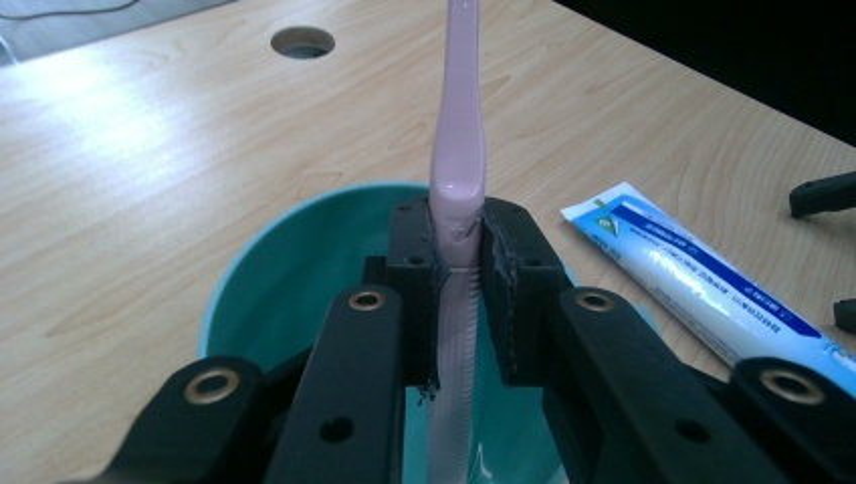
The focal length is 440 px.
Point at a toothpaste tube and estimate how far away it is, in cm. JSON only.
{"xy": [729, 311], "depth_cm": 20.1}
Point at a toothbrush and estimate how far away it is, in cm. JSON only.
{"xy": [455, 196], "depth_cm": 9.1}
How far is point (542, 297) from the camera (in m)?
0.081
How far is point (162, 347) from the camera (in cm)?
18.6
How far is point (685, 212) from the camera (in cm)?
27.5
